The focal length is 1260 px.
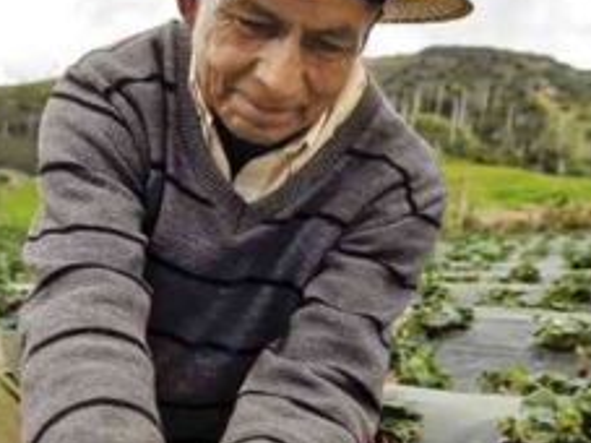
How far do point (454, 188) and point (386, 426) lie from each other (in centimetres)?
2651

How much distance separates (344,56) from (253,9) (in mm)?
190

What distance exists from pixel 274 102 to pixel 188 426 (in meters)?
0.74

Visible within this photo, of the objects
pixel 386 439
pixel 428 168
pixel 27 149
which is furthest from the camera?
pixel 27 149

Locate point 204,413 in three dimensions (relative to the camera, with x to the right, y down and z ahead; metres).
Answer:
(-0.18, 0.38, 2.51)

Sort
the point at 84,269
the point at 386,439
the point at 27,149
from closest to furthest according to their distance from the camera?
1. the point at 84,269
2. the point at 386,439
3. the point at 27,149

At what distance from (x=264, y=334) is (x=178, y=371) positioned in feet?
0.60

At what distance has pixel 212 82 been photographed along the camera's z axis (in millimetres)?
2211

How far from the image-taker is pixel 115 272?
7.06ft

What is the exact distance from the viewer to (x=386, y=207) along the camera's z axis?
2.48 metres

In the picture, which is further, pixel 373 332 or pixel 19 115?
pixel 19 115

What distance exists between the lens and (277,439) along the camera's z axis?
80.0 inches

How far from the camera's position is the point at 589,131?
67951mm

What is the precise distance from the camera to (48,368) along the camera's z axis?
200cm

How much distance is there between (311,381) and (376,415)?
24cm

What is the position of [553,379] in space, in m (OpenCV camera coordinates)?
(0.76, 0.46, 3.68)

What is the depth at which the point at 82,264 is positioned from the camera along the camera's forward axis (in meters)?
2.14

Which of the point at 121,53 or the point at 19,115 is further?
the point at 19,115

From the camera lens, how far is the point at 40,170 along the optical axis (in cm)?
230

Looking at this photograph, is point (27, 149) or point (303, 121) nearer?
point (303, 121)

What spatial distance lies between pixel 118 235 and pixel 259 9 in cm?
47

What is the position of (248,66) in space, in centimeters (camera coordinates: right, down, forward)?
(-8, -26, 214)

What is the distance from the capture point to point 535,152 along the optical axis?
62.8 metres
